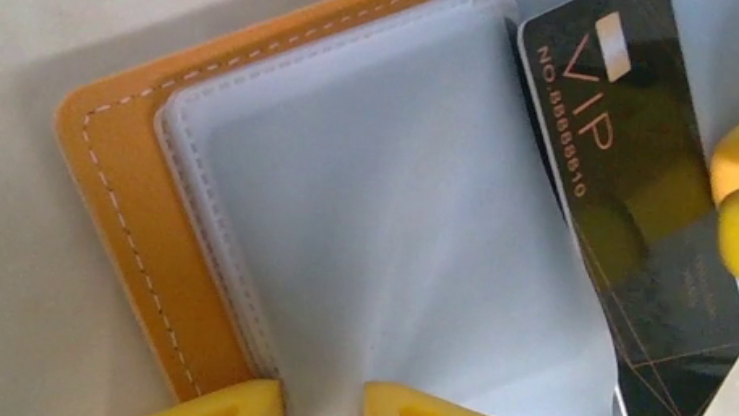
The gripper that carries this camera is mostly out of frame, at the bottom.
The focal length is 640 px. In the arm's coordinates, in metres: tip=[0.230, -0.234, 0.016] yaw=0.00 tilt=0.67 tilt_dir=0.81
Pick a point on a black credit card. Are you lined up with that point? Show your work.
Black credit card: at (623, 191)
Spot straight below the gripper: (318, 412)
Offset right in the picture ~ 0.058 m
Offset up in the picture ~ 0.033 m
Picture right, in the arm's axes = (cos(yaw), sin(yaw)) = (cos(0.00), sin(0.00)) = (1.000, 0.000)
Picture up, in the arm's axes = (-sin(yaw), cos(yaw)) = (0.000, 1.000)
Move = offset right * picture right + offset up * picture up = 0.058 * (1.000, 0.000) + 0.033 * (0.000, 1.000) = (0.058, 0.033) m
New position = tip + move = (0.230, -0.234) + (0.058, 0.033) = (0.288, -0.201) m
Length of the move = sqrt(0.058**2 + 0.033**2) = 0.067 m
Lined up (within 0.02 m)? 0.067 >= 0.02, so no
